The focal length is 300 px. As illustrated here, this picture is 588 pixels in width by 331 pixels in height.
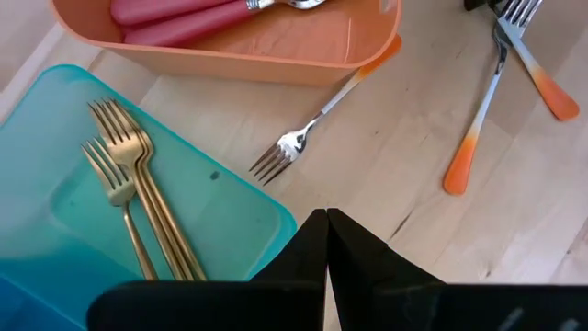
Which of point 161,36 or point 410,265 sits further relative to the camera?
point 161,36

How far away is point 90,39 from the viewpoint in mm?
171

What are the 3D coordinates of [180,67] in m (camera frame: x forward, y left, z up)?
(0.217, 0.085, 0.074)

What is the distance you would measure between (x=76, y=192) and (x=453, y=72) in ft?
1.10

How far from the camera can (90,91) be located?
24.2 cm

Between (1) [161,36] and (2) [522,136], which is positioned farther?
(2) [522,136]

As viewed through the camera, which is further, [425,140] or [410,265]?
[425,140]

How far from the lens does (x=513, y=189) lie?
0.26 m

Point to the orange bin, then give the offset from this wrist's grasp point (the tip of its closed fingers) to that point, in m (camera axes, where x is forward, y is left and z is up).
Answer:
[303, 63], offset (0.063, 0.006, 0.080)

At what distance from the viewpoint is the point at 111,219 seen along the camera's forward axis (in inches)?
9.49

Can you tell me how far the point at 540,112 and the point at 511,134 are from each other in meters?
0.04

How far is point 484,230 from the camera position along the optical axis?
0.844ft

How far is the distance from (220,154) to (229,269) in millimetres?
95

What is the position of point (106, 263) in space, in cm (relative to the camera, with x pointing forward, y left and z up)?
(24.0, 15.5, -7.7)

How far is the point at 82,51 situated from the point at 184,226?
16.8 centimetres

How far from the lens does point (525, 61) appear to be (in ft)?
0.86

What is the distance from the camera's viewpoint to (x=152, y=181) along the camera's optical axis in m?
0.24

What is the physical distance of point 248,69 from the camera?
20.4cm
